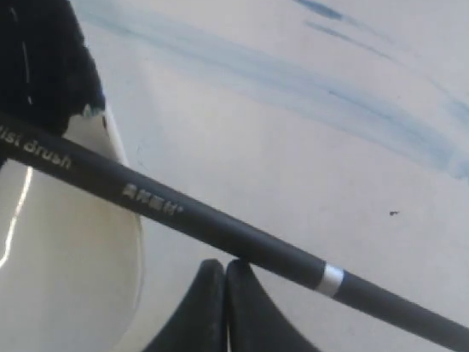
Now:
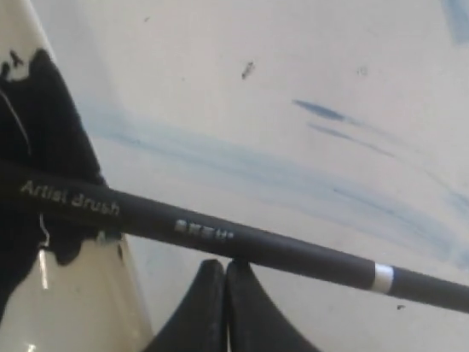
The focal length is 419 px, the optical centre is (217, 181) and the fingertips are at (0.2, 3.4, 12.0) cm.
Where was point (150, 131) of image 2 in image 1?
[142, 20]
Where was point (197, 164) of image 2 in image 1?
[190, 57]
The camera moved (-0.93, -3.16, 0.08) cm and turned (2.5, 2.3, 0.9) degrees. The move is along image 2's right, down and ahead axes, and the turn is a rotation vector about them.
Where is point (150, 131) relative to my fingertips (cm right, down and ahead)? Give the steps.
In image 1: (142, 20)
Lens distortion: small
Corrected for the turn = (142, 20) rotated by (-2.5, -2.3, -0.9) degrees = (123, 41)
Disparity in y = 41 - 131 = -90 px
Pixels from centre = 41 - 181 = -140 px
Depth = (focal length × move down - pixels from centre × move ahead) / disparity = (419 × (-3.16) - (-140) × 0.08) / (-90) = (-1324.04 - (-11.2)) / (-90) = -1312.84 / (-90) = 14.6 cm
Right of the camera = (x - centre x) × depth / focal length = (150 - 217) × 14.6 / 419 = -2.3 cm
Down from the camera = (y - centre y) × depth / focal length = (131 - 181) × 14.6 / 419 = -1.7 cm
Offset = (right, down, depth) - fingertips = (-2.3, -1.7, 14.6) - (0.2, 3.4, 12.0) = (-2.5, -5.1, 2.6) cm
If I closed now, would that point be between the fingertips? no
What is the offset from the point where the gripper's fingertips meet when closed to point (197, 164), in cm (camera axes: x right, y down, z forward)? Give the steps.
In image 1: (190, 57)
Lens distortion: small
Corrected for the turn = (190, 57) rotated by (-2.5, -2.3, -0.9) degrees = (172, 77)
Disparity in y = 77 - 164 = -87 px
Pixels from centre = 77 - 181 = -104 px
Depth = (focal length × move down - pixels from centre × move ahead) / disparity = (419 × (-3.16) - (-104) × 0.08) / (-87) = (-1324.04 - (-8.32)) / (-87) = -1315.72 / (-87) = 15.1 cm
Right of the camera = (x - centre x) × depth / focal length = (197 - 217) × 15.1 / 419 = -0.7 cm
Down from the camera = (y - centre y) × depth / focal length = (164 - 181) × 15.1 / 419 = -0.6 cm
Offset = (right, down, depth) - fingertips = (-0.7, -0.6, 15.1) - (0.2, 3.4, 12.0) = (-0.9, -4.0, 3.1) cm
If I closed now, would that point be between the fingertips? no
